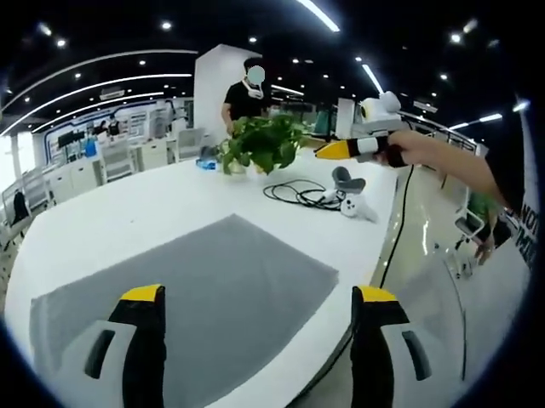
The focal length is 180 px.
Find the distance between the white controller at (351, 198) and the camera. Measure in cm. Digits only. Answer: 55.6
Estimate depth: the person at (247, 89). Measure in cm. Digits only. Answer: 143.7
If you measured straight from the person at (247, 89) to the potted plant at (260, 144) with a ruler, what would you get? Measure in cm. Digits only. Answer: 117.9
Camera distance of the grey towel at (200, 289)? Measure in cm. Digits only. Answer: 28.7
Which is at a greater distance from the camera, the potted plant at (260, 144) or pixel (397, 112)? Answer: potted plant at (260, 144)
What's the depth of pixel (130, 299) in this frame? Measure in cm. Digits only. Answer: 6.8
